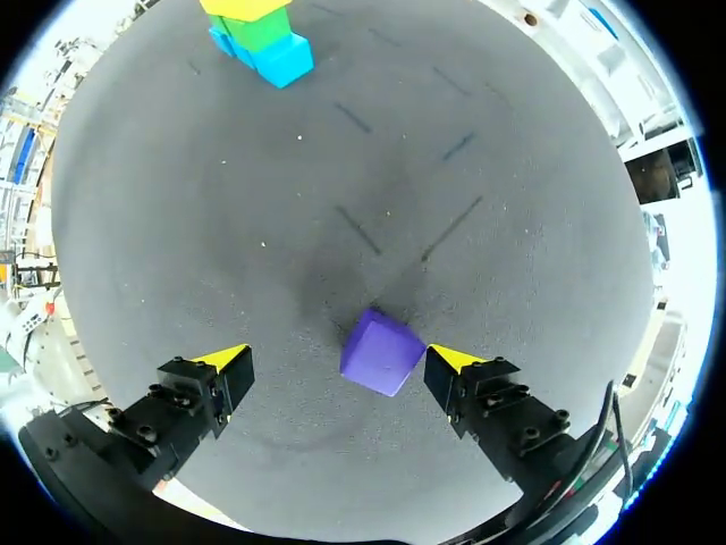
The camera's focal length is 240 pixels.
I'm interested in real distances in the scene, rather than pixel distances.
How far off is the spot at pixel 343,183 from the spot at pixel 372,144?
0.030 m.

How much more depth does the spot at pixel 486,100 have than the spot at pixel 448,357?
0.037 m.

Guess how far the spot at pixel 269,214 is from the lens.
0.131 m.

Could you estimate how far the spot at pixel 314,444 is from the camera?
0.134 m.

Can you tell how far the spot at pixel 372,144 is from the camera?
0.128 m.

From this vantage point, how far off is the spot at pixel 352,329?
0.131 m.

distance camera the spot at pixel 343,183
0.130 m.

